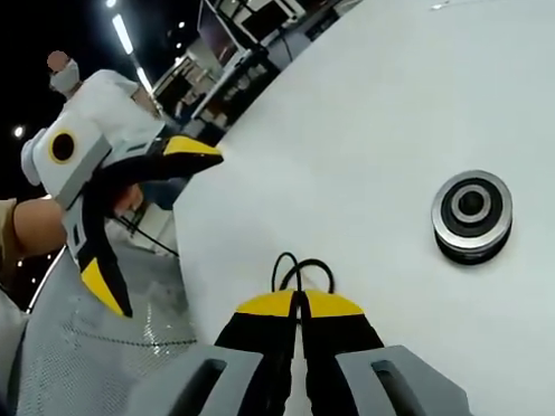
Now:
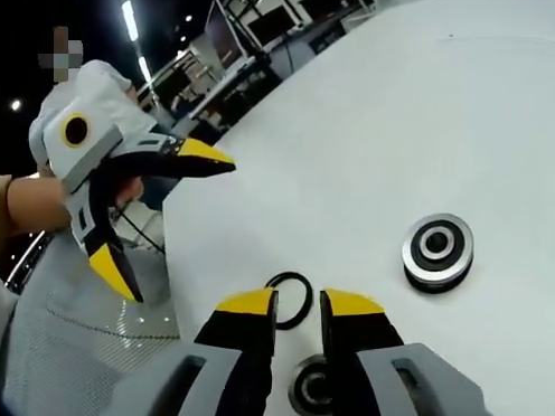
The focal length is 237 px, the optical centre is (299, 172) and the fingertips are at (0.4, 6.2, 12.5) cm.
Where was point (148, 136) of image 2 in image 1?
[137, 142]
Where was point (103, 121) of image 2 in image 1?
[91, 134]
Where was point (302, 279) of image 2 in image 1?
[323, 265]
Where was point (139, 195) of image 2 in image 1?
[138, 202]
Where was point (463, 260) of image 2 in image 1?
[503, 221]
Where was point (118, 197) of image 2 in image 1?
[116, 207]
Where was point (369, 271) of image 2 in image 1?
[396, 247]
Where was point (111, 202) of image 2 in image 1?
[109, 214]
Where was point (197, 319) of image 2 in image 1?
[215, 322]
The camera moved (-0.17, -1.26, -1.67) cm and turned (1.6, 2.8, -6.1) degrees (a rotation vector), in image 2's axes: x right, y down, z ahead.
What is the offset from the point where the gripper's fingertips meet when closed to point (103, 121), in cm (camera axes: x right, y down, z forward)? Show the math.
Match in image 1: (91, 134)
Lens distortion: too large to triangulate
Depth by eye ≈ 15.3 cm
Right of the camera ≈ -17.4 cm
Down from the camera ≈ -4.5 cm
From the fingertips = (right, down, depth) - fingertips = (-17.4, -4.5, 15.3) - (0.4, 6.2, 12.5) = (-17.8, -10.7, 2.8) cm
Between the fingers? no
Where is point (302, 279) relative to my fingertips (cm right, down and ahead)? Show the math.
Match in image 1: (323, 265)
Lens distortion: small
Corrected for the turn = (323, 265) rotated by (-1.6, -2.8, 6.1) degrees = (301, 274)
Parallax in y = 274 - 279 = -5 px, too small to triangulate
Depth by eye ≈ 16.1 cm
Right of the camera ≈ 0.3 cm
Down from the camera ≈ 7.8 cm
From the fingertips = (right, down, depth) - fingertips = (0.3, 7.8, 16.1) - (0.4, 6.2, 12.5) = (-0.1, 1.6, 3.6) cm
Between the fingers? no
